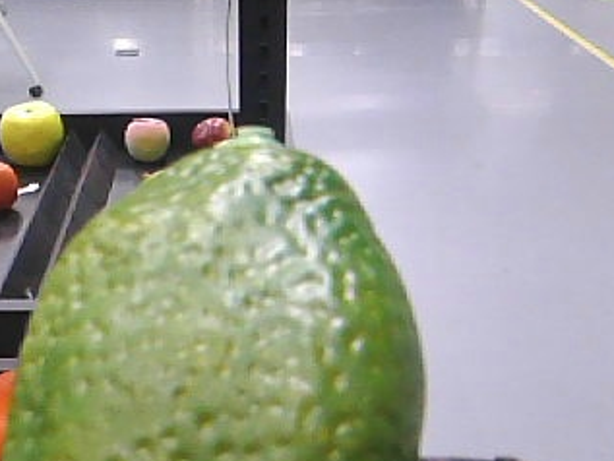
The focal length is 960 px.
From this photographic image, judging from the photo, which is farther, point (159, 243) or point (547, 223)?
point (547, 223)

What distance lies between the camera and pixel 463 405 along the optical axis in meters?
2.310

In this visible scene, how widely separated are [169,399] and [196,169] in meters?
0.041

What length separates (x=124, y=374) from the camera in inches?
4.02

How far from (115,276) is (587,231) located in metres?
3.294

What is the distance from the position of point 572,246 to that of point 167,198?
10.342ft

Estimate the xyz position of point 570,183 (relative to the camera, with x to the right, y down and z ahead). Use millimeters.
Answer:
(955, -171, 3674)

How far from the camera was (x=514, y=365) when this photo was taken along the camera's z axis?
2.490 meters

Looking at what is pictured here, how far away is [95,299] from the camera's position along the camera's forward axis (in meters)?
0.111

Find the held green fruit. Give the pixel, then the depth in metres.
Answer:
(208, 460), 0.096 metres

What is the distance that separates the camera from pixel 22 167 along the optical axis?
1616 mm

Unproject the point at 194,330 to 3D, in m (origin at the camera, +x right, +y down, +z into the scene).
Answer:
(-0.012, 0.011, 0.104)

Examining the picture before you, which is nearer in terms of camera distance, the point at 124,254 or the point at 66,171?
the point at 124,254

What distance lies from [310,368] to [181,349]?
14 millimetres

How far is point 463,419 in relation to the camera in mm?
2260

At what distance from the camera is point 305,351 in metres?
0.104

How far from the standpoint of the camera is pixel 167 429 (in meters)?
0.098

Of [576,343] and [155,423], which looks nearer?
[155,423]
